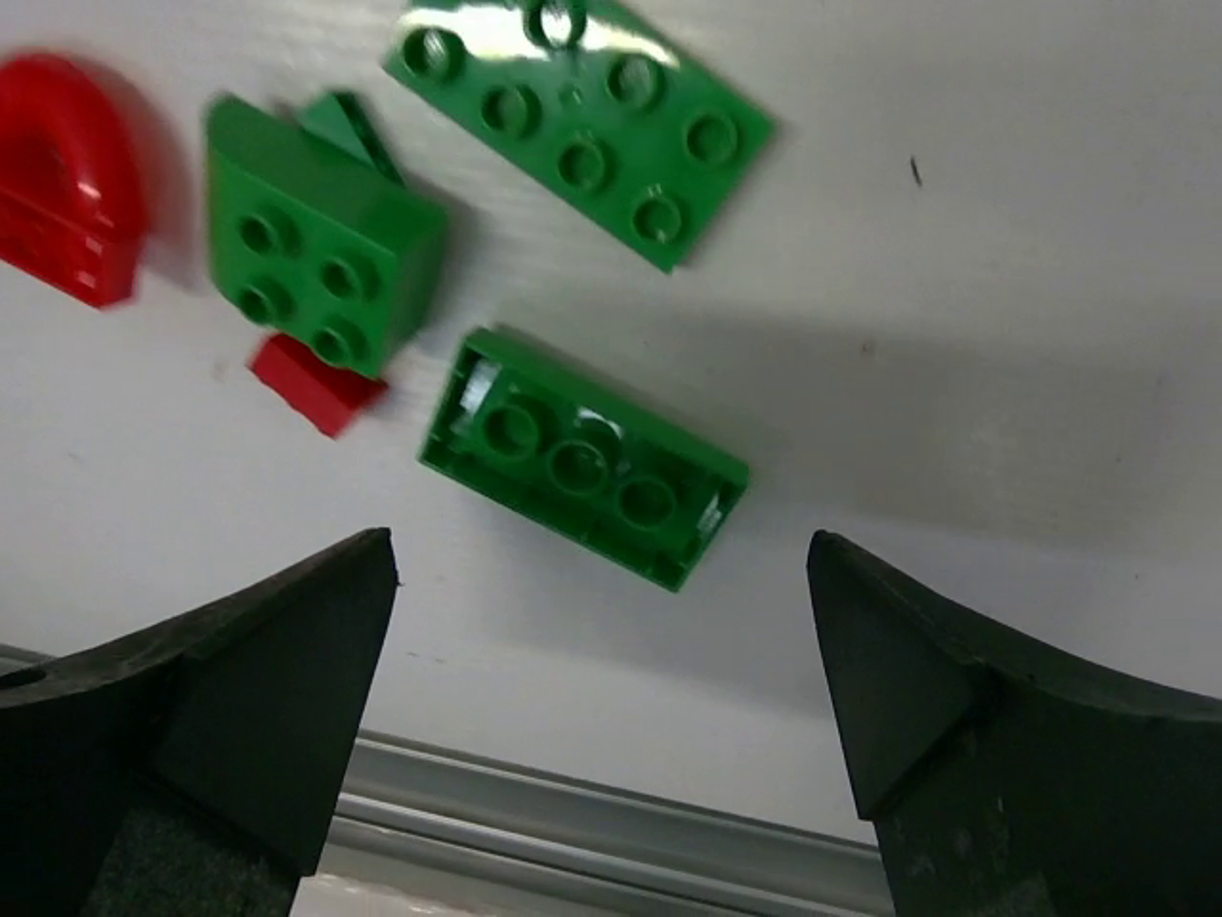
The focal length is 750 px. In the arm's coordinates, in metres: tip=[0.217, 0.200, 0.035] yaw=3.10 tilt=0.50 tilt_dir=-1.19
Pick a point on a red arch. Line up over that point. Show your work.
Red arch: pixel (73, 218)
Going straight down, the gripper lands at: (614, 517)
Error right in the picture ≈ -0.106 m
Error up in the picture ≈ 0.061 m
Picture right, in the arm's axes = (cos(yaw), sin(yaw)) = (cos(3.10), sin(3.10)) = (-0.999, 0.042)
Picture up, in the arm's axes = (-sin(yaw), cos(yaw)) = (-0.042, -0.999)
Move = error right × picture right + error up × picture up = -0.106 × (-0.999, 0.042) + 0.061 × (-0.042, -0.999) = (0.103, -0.065) m
Goal = tip + move = (0.217, 0.200) + (0.103, -0.065) = (0.320, 0.135) m
Distance to move = √(0.103² + (-0.065)²) = 0.122 m
Lined up before moving (within 0.02 m)? 0.122 ≥ 0.02, so no
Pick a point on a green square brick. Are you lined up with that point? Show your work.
Green square brick: pixel (329, 253)
Going straight down, the gripper lands at: (614, 517)
Error right in the picture ≈ -0.046 m
Error up in the picture ≈ 0.057 m
Picture right, in the arm's axes = (cos(yaw), sin(yaw)) = (cos(3.10), sin(3.10)) = (-0.999, 0.042)
Picture up, in the arm's axes = (-sin(yaw), cos(yaw)) = (-0.042, -0.999)
Move = error right × picture right + error up × picture up = -0.046 × (-0.999, 0.042) + 0.057 × (-0.042, -0.999) = (0.044, -0.059) m
Goal = tip + move = (0.217, 0.200) + (0.044, -0.059) = (0.261, 0.141) m
Distance to move = √(0.044² + (-0.059)²) = 0.074 m
Lined up (within 0.02 m)? 0.074 ≥ 0.02, so no
